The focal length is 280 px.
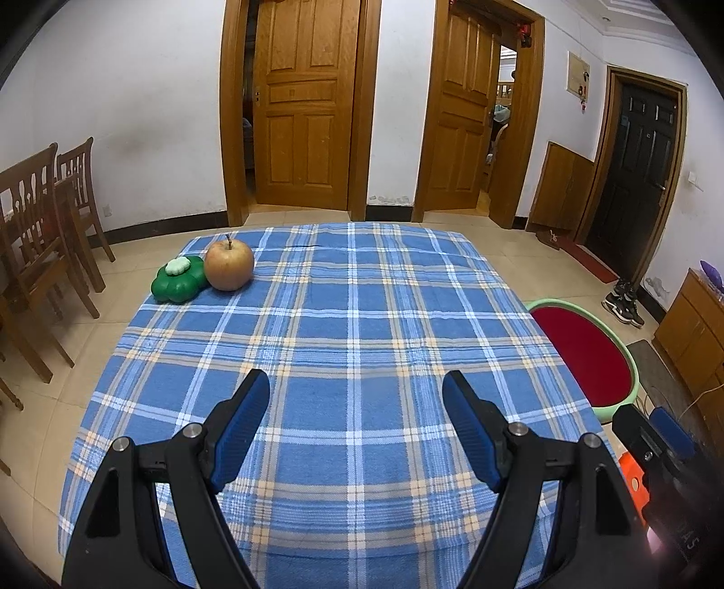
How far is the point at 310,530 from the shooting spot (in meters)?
0.139

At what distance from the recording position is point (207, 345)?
0.266 meters

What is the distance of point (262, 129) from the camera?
1778mm

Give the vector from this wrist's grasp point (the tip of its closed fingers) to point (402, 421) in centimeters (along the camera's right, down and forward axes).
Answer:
(3.8, 6.8, 8.7)

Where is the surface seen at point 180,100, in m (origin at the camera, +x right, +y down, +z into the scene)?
(-1.144, -1.277, 1.165)

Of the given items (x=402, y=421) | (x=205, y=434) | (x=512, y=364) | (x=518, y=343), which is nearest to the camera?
(x=205, y=434)

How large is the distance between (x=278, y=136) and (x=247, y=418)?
87.55 inches

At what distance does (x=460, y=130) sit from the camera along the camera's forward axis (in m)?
1.902

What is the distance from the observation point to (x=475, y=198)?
7.963 feet

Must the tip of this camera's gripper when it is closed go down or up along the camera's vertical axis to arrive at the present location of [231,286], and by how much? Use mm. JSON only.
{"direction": "up", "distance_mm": 51}

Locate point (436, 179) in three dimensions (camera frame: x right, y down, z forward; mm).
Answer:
(659, -1009, 2120)

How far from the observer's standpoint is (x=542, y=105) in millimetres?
1462

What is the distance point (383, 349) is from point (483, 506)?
0.182 metres

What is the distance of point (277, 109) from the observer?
1.674 metres

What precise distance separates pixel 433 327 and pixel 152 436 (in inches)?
12.42

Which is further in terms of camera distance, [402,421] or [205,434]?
[402,421]

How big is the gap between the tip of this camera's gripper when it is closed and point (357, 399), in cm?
11.6

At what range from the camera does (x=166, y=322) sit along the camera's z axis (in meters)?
0.285

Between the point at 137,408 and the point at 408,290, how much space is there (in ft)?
1.152

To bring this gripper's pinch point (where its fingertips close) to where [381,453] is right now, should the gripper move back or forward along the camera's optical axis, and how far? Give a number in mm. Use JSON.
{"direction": "forward", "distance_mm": 64}

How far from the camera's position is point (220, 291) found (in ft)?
1.121

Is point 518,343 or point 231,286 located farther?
point 231,286

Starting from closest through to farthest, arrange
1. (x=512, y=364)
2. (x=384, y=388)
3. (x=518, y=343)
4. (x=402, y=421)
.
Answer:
1. (x=402, y=421)
2. (x=384, y=388)
3. (x=512, y=364)
4. (x=518, y=343)

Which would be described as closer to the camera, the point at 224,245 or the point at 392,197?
the point at 224,245

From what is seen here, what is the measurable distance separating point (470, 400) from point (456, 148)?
245.7cm

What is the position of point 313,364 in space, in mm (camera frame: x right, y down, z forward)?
(-43, 63, 261)

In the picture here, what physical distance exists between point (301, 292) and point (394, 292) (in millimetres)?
121
